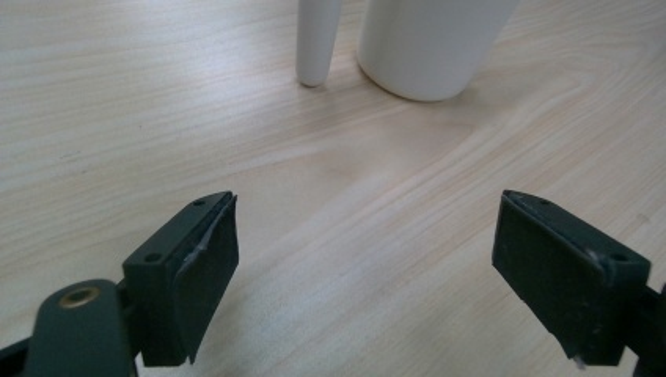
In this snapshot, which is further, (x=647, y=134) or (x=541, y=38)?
(x=541, y=38)

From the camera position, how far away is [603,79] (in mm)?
249

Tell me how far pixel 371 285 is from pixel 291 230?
0.04m

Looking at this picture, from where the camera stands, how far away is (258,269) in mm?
122

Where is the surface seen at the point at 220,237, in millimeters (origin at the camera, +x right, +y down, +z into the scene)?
(-28, 12, 85)

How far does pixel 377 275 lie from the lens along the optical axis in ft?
0.42

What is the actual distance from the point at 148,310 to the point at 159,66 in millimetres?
150

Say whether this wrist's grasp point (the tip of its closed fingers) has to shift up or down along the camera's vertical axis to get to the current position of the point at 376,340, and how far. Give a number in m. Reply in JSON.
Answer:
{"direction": "down", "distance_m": 0.044}

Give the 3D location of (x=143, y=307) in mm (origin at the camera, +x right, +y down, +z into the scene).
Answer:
(-36, 22, 64)

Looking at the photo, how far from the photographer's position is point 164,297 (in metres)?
0.06

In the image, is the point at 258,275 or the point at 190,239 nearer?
the point at 190,239

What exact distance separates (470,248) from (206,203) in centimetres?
10.7

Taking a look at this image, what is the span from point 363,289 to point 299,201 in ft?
0.14

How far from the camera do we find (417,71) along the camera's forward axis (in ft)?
0.57

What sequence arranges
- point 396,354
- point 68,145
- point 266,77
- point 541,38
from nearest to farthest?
1. point 396,354
2. point 68,145
3. point 266,77
4. point 541,38

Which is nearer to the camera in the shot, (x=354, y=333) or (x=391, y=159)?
(x=354, y=333)

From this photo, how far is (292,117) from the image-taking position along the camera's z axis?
16.9 centimetres

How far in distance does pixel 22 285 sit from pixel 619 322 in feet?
0.52

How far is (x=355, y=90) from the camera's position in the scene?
0.19 m

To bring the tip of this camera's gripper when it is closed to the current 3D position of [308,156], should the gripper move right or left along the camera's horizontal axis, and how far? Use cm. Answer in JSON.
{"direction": "left", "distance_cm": 2.1}

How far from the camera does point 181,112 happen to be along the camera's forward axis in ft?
0.52

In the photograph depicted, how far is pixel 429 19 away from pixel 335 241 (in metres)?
0.11

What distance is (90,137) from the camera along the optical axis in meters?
0.14

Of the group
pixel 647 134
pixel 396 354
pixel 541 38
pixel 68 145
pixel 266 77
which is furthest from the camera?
pixel 541 38

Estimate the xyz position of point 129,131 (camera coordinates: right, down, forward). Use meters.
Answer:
(-0.089, -0.025, 0.148)

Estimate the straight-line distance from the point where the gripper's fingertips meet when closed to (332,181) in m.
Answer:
0.04

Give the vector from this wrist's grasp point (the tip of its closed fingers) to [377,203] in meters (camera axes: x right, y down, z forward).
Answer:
(0.010, -0.001, 0.034)
